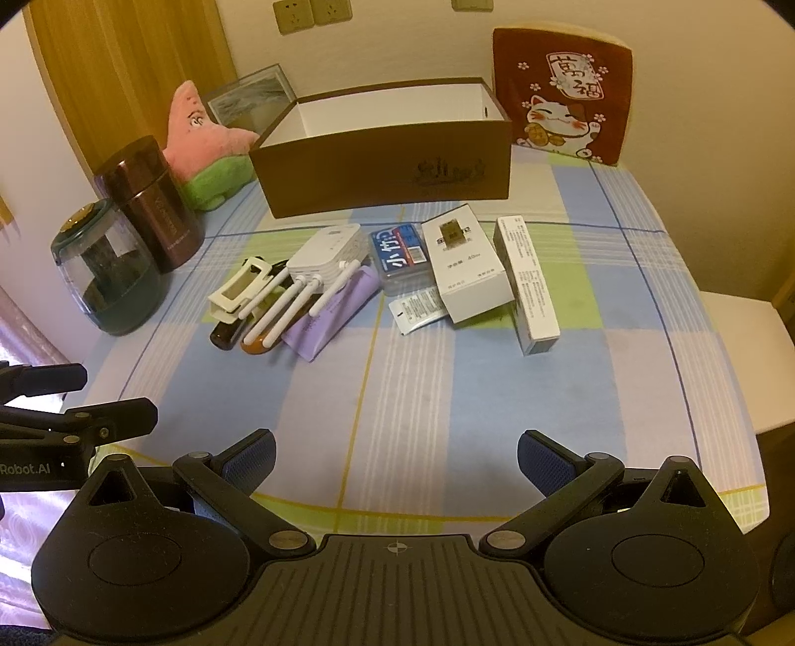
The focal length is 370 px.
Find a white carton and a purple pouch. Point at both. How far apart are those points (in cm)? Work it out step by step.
White carton: pixel (470, 274), depth ≈ 30.3 cm
Purple pouch: pixel (307, 337), depth ≈ 34.8 cm
Gap in the image plane ≈ 15.6 cm
Depth gap = 34.8 − 30.3 = 4.5 cm
Total distance = √(gap in the image plane² + depth gap²) = √(15.6² + 4.5²) = 16.2 cm
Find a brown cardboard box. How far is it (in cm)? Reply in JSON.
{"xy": [432, 140], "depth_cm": 40.1}
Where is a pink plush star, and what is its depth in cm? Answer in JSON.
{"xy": [199, 142], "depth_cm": 47.6}
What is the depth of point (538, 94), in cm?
47.3
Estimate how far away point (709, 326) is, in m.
0.299
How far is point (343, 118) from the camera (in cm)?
58.9
